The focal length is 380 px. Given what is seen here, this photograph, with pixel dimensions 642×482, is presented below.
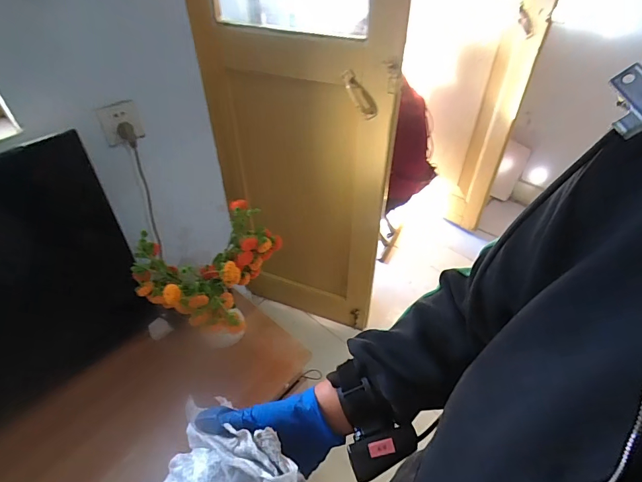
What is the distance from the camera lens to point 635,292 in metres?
0.18

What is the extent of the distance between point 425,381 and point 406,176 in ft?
4.84

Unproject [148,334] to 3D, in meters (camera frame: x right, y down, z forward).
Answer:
(-0.476, 0.258, 1.052)

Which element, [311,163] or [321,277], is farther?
[321,277]

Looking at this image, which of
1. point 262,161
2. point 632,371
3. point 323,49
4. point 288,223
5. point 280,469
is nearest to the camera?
point 632,371

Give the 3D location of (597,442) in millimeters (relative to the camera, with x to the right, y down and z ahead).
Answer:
(128, 94, 177)

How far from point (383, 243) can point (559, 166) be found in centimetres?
110.7

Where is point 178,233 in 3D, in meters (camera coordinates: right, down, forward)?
(-0.492, -0.026, 1.320)

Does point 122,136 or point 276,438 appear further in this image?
point 122,136

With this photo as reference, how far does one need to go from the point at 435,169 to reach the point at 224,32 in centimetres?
123.6

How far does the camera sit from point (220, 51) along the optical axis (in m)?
0.97

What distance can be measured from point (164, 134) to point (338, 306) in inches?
35.87

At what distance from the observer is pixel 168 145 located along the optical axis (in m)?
1.19

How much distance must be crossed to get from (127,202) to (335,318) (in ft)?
3.15

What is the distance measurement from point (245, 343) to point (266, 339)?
0.201 feet

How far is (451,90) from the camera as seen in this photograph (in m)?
1.73

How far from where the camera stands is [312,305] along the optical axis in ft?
5.42

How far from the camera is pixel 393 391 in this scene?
0.37 metres

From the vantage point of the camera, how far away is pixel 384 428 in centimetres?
38.6

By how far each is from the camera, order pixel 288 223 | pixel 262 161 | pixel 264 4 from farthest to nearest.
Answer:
pixel 288 223
pixel 262 161
pixel 264 4

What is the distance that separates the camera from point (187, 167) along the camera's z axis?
1.24 meters

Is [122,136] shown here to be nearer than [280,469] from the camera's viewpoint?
No

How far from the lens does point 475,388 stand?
0.26 meters
